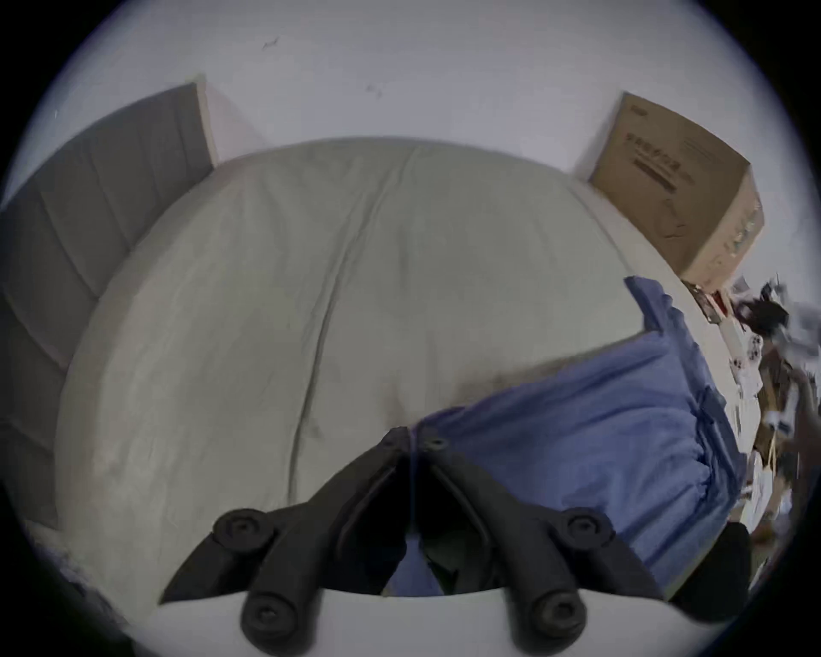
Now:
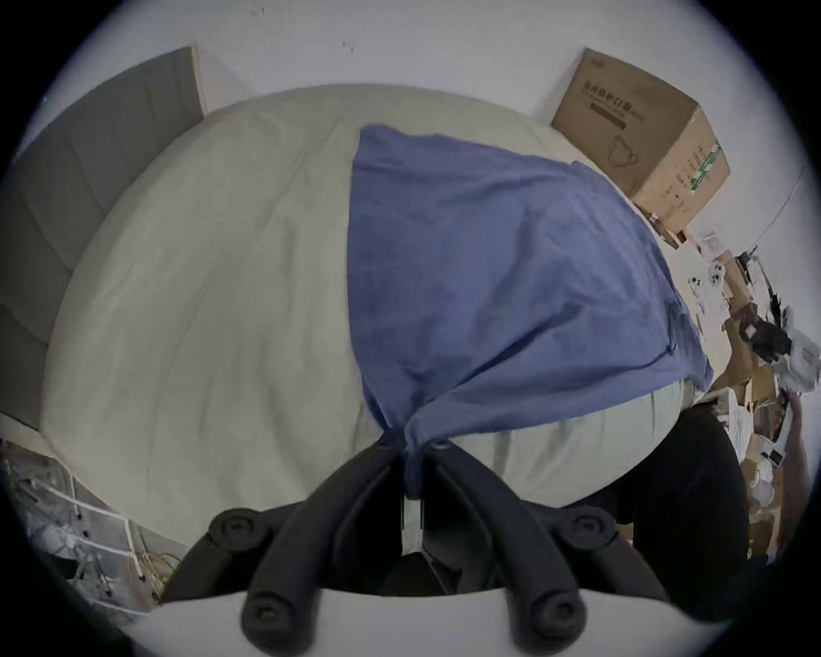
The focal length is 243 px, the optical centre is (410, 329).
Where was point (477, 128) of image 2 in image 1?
[538, 215]
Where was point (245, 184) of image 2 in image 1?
[242, 355]
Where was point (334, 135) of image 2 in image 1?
[365, 248]
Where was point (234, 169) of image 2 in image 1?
[226, 306]
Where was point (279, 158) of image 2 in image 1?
[287, 297]
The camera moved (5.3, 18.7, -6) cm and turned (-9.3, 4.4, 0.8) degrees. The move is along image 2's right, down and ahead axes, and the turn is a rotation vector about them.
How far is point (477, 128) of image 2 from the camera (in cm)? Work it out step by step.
Same point in image 1: (538, 215)
Lens distortion: too large to triangulate
Depth by eye ~ 42.2 cm
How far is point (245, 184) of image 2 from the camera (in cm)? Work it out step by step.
Same point in image 1: (242, 355)
Lens distortion: too large to triangulate
Depth by eye ~ 23.3 cm
